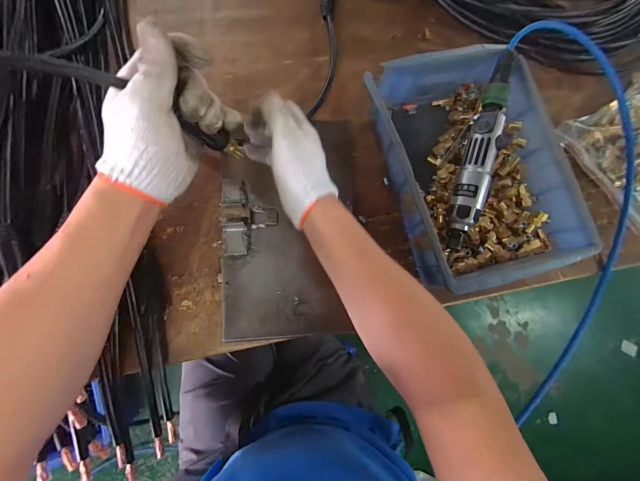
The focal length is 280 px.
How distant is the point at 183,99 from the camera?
0.819 feet

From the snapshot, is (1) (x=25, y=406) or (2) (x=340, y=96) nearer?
(1) (x=25, y=406)

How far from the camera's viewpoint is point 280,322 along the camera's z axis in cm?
34.9

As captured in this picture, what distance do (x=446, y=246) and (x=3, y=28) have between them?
638 millimetres

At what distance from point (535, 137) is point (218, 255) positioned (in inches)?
17.68

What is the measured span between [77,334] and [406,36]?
23.60 inches

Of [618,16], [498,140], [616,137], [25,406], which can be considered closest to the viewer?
[25,406]

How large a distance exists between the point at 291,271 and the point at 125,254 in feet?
0.583

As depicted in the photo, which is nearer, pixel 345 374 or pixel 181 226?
pixel 181 226

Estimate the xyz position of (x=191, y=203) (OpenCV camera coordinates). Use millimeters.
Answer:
(-174, -50, 381)

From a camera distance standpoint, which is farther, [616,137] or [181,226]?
[616,137]

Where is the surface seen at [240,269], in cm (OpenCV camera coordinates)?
(-10.1, 3.6, 35.6)

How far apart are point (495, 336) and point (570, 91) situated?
0.956 meters

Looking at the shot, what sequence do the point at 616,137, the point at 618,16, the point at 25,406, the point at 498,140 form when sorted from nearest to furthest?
the point at 25,406 → the point at 498,140 → the point at 616,137 → the point at 618,16

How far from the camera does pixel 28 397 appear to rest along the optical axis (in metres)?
0.219

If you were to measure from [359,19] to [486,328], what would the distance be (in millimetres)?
1145

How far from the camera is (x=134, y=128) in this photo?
0.726 ft

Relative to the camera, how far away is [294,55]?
1.431ft

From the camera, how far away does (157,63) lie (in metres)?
0.219

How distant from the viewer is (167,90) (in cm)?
23.0

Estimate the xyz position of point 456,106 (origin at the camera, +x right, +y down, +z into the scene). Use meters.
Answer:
(0.208, -0.204, 0.427)

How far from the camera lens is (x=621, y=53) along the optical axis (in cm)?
51.4

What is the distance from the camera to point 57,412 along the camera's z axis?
0.239m
